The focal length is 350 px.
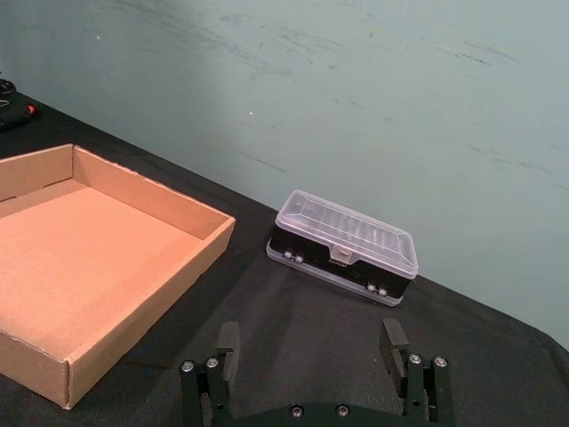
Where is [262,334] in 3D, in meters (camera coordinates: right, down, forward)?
(-0.017, 0.098, 0.285)

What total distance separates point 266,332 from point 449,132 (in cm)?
49.8

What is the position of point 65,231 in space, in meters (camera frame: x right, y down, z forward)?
(-0.195, 0.016, 0.310)

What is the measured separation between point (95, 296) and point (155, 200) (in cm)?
12.9

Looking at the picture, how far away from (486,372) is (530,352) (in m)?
0.091

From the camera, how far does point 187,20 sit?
693 mm

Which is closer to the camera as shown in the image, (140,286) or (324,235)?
(140,286)

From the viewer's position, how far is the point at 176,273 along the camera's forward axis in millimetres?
252

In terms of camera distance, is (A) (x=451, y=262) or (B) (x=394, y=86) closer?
(B) (x=394, y=86)

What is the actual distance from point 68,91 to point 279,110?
0.563 metres

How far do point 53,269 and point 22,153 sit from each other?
0.212 m

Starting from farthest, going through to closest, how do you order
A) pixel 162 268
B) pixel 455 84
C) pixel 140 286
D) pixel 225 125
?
pixel 225 125 > pixel 455 84 > pixel 162 268 > pixel 140 286

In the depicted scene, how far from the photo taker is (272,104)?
69.6cm

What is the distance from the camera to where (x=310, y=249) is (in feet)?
1.180

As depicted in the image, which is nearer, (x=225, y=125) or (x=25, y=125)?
(x=25, y=125)

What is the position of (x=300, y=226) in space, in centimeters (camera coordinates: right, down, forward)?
(1.6, 1.2, 35.8)

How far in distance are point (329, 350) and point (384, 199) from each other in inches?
17.68

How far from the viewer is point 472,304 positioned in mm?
425

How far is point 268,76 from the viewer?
678mm

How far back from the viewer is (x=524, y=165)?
58.2 centimetres

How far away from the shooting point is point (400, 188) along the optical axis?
66.8 cm

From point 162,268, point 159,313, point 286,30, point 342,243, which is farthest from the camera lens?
point 286,30

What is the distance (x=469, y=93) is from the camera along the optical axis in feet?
1.884
